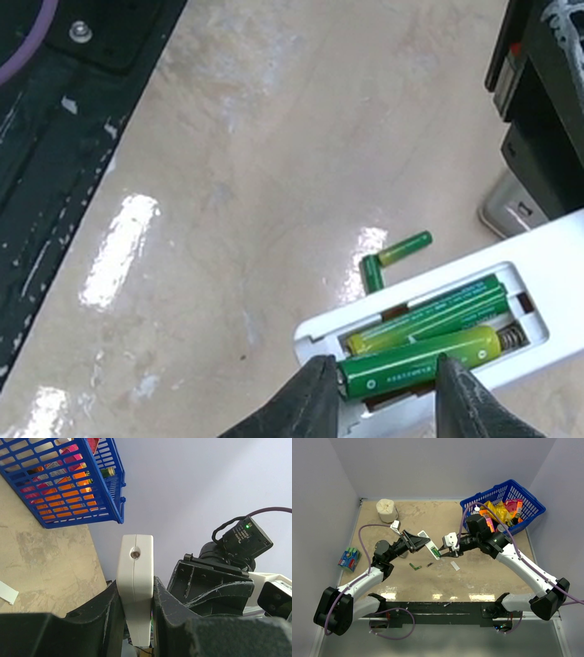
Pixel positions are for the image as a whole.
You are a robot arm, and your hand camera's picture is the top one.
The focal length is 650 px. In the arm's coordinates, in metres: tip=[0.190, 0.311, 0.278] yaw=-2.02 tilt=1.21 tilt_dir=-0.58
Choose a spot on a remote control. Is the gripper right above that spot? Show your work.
Remote control: pixel (578, 274)
Spot straight below the gripper: (375, 375)
Offset right in the image ≈ 0.052 m
Offset up in the image ≈ 0.028 m
Image right, in the arm's axes = (cos(yaw), sin(yaw)) = (cos(-2.02), sin(-2.02)) = (-0.434, -0.901)
Image up, in the arm's axes = (-sin(yaw), cos(yaw)) = (0.901, -0.434)
Move = offset right × image right + offset up × image up = 0.052 × (-0.434, -0.901) + 0.028 × (0.901, -0.434) = (0.003, -0.059) m
Goal = tip + move = (0.190, 0.311) + (0.003, -0.059) = (0.193, 0.252) m
Length of the move = √(0.003² + (-0.059)²) = 0.059 m
Lined up (within 0.02 m)? 0.059 ≥ 0.02, so no
